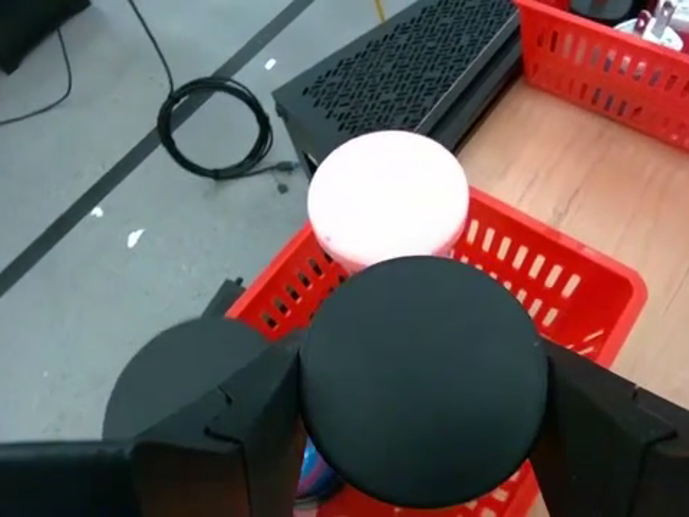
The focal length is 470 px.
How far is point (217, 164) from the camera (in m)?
1.38
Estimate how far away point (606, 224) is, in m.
0.22
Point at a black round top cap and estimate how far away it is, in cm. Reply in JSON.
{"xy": [424, 358], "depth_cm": 8.4}
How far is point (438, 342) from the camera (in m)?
0.09
